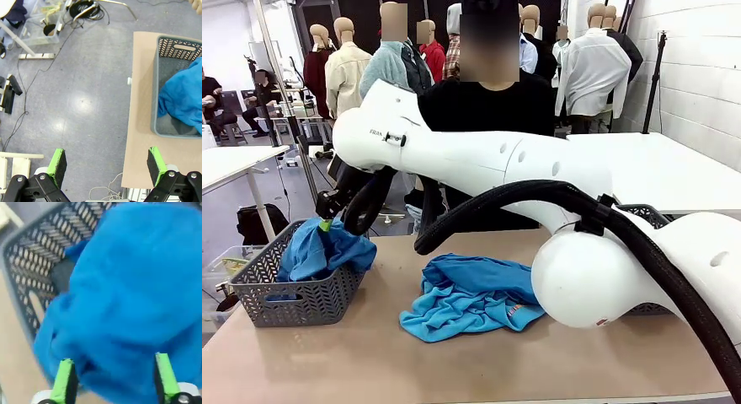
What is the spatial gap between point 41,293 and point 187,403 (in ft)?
0.940

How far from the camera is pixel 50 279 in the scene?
0.396 meters

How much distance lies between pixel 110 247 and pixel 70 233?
0.178 metres

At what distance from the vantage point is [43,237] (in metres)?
0.321

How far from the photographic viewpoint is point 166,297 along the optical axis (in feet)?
0.536

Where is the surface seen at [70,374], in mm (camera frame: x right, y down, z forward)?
(-19, 42, 132)

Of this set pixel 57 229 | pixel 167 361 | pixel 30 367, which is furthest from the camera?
pixel 30 367

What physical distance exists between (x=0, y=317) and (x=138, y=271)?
35.5 centimetres

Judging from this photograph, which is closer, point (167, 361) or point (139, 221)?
point (167, 361)

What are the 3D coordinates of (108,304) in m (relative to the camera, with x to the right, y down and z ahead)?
(0.005, 0.001, 0.167)

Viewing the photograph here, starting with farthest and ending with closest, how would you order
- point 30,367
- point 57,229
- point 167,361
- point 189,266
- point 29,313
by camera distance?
point 30,367 → point 57,229 → point 29,313 → point 189,266 → point 167,361

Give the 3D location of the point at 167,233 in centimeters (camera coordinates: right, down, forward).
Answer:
(4.9, -5.3, 16.6)

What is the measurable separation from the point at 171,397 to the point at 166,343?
76 mm

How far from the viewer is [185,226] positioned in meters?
0.163

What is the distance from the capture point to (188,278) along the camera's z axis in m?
0.161

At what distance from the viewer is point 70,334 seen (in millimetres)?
168

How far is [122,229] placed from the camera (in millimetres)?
180

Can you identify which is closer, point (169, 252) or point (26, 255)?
point (169, 252)

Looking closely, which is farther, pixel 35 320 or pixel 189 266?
pixel 35 320

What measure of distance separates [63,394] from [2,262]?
23.3 cm

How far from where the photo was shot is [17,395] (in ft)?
1.324

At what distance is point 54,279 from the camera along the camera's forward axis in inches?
15.60

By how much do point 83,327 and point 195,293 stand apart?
0.278ft
